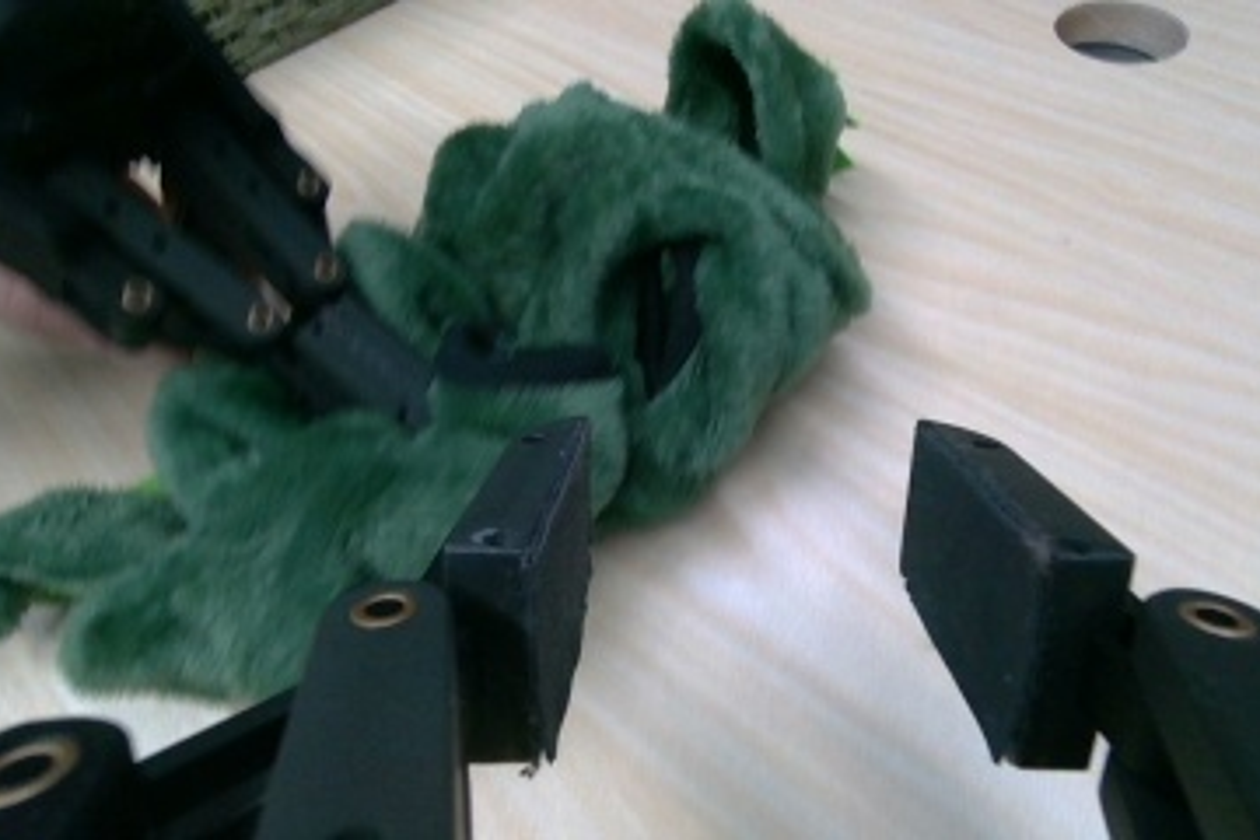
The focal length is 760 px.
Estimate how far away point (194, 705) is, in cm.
17.8
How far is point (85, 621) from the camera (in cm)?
15.0
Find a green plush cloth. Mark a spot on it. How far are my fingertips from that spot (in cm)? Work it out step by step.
Where the fingertips would meet: pixel (734, 464), depth ≈ 11.2 cm
Green plush cloth: pixel (628, 236), depth ≈ 18.1 cm
Forward = object depth - fingertip depth = 18.1 - 11.2 = 6.9 cm
Right of the fingertips ≈ -2.0 cm
Down from the fingertips ≈ -5.0 cm
Total distance = √(forward² + right² + down²) = √(6.9² + (-2.0)² + (-5.0)²) = 8.8 cm
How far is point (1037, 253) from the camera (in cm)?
23.7
